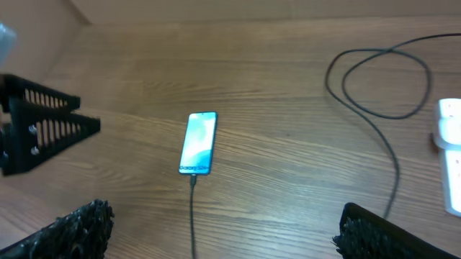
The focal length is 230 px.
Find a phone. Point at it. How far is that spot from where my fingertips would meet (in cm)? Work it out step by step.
Where the fingertips would meet: pixel (227, 214), depth ≈ 9.5 cm
Phone: pixel (200, 132), depth ≈ 56.6 cm
Forward = object depth - fingertip depth = 56.6 - 9.5 = 47.1 cm
Right of the fingertips ≈ -6.7 cm
Down from the fingertips ≈ -2.6 cm
Straight-line distance = sqrt(forward^2 + right^2 + down^2) = sqrt(47.1^2 + (-6.7)^2 + (-2.6)^2) = 47.6 cm
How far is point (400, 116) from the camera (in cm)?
45.8
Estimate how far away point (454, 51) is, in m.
0.488
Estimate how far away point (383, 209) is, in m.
0.396
